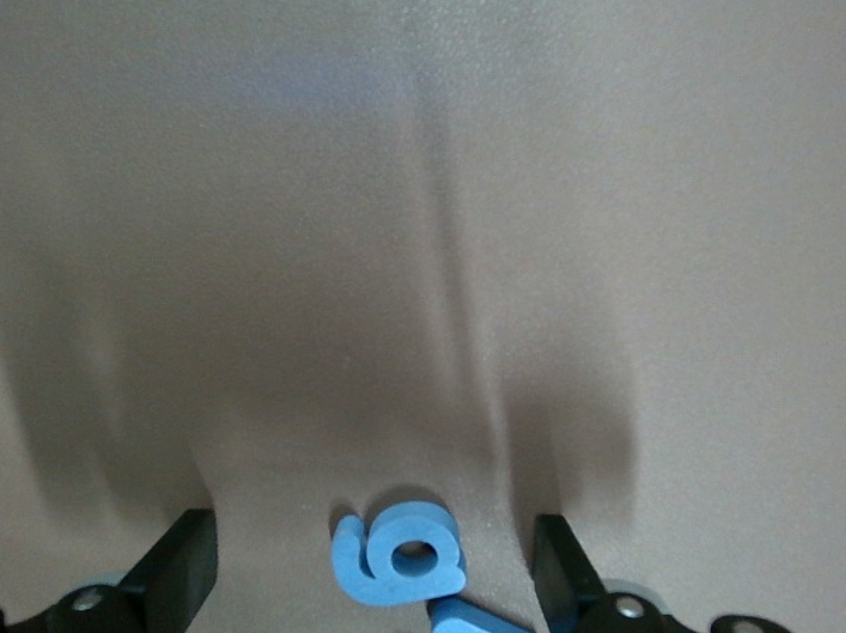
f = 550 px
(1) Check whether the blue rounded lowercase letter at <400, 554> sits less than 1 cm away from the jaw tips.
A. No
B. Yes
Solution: A.
